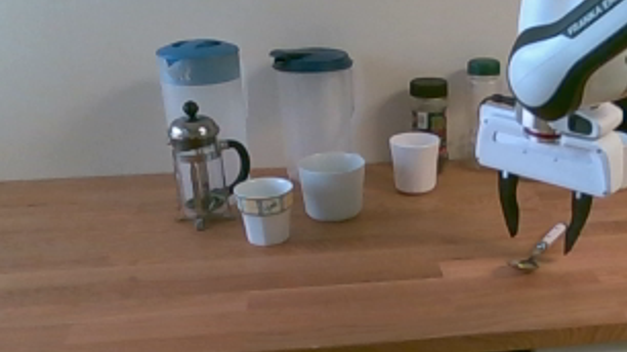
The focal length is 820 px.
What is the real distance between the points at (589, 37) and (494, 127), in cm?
28.5
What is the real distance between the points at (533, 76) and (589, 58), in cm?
6.6
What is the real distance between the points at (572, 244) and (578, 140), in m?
0.16
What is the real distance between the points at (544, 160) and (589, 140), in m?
0.08
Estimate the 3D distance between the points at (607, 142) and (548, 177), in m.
0.10
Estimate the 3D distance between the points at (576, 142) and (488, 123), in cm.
13.2
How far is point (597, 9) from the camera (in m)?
0.77
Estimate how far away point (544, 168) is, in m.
1.04
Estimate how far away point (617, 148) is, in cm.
98.5
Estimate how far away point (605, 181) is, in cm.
98.8
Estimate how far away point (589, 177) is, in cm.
100.2
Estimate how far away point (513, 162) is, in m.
1.06
